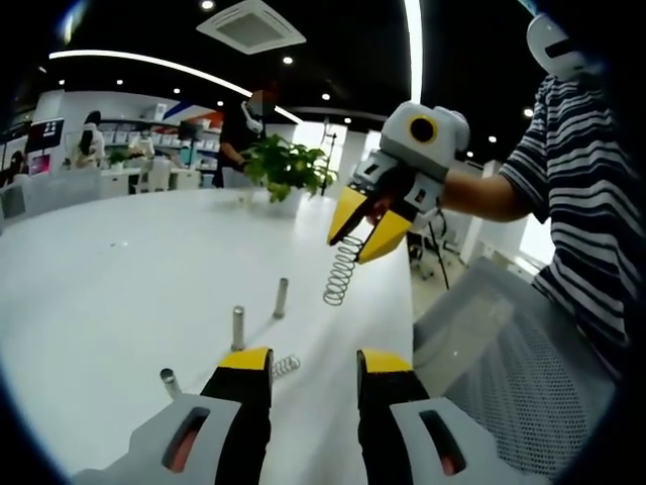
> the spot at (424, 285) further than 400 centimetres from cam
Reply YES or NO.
NO
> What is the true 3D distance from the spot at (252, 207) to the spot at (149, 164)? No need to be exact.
220 centimetres
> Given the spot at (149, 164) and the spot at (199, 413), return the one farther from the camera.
The spot at (149, 164)
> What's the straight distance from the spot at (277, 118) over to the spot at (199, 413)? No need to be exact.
633 centimetres
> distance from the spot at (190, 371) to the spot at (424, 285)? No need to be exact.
291 centimetres
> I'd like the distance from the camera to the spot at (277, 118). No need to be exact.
504 centimetres
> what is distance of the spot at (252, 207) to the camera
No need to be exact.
89 centimetres
